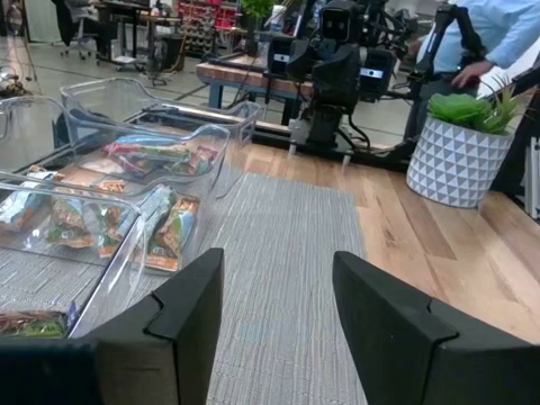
Question: What's the range from the camera to the spot at column 136, row 318? Report lengths in cm.
Answer: 6.3 centimetres

Question: Work out how far the spot at column 181, row 321 is from the camera's viewpoint. Report lengths in cm.
Answer: 6.3 centimetres

Question: Need depth of the spot at column 457, row 147 from the camera. Report lengths in cm.
Answer: 58.0 centimetres

Question: The spot at column 72, row 281 — depth? Report lengths in cm.
Answer: 30.5 centimetres

